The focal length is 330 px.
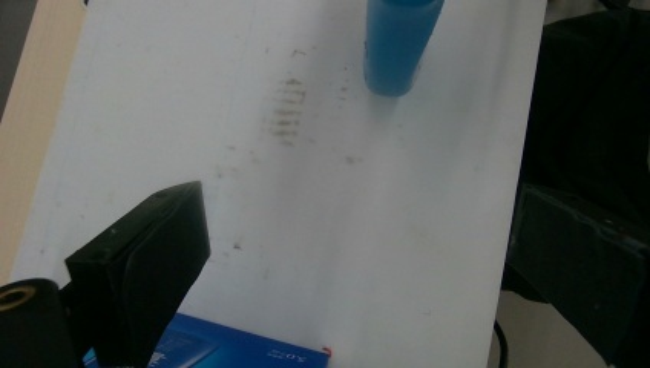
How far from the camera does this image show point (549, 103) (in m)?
0.43

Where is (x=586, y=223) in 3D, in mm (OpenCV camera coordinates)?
(54, 8, 69)

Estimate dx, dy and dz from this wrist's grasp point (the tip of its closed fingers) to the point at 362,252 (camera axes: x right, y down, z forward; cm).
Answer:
(2.7, 5.9, 21.2)

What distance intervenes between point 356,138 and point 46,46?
403 mm

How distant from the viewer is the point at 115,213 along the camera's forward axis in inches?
14.07

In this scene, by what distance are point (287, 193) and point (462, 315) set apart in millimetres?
204

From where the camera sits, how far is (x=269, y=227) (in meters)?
0.34

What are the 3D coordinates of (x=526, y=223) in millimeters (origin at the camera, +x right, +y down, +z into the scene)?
(52, 10, 85)

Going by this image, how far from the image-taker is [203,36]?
370 mm

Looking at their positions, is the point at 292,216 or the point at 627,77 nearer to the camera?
the point at 292,216

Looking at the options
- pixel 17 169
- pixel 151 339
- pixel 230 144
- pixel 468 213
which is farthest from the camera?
pixel 17 169

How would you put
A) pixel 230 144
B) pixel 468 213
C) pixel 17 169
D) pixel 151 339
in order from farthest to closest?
1. pixel 17 169
2. pixel 230 144
3. pixel 468 213
4. pixel 151 339

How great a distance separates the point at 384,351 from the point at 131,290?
30.0cm

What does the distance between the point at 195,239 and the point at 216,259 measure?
272 millimetres

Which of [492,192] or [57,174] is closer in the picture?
[492,192]

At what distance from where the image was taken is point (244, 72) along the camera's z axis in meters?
0.36

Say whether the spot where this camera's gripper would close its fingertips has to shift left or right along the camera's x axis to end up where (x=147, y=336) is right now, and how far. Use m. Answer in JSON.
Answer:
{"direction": "left", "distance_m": 0.046}

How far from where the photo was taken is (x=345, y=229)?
1.083 feet

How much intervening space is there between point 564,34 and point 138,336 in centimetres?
54.2

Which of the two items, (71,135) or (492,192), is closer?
(492,192)

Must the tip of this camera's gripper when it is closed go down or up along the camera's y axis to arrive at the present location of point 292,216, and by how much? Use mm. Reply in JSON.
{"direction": "down", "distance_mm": 25}

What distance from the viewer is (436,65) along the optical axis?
339 mm

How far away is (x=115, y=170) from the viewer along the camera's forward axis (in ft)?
1.19

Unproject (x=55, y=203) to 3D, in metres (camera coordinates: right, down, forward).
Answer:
(-0.299, 0.021, 0.367)

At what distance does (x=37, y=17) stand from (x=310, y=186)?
16.44 inches

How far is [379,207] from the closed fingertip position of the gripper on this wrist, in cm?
22.0

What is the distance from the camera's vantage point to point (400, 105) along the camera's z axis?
339 mm
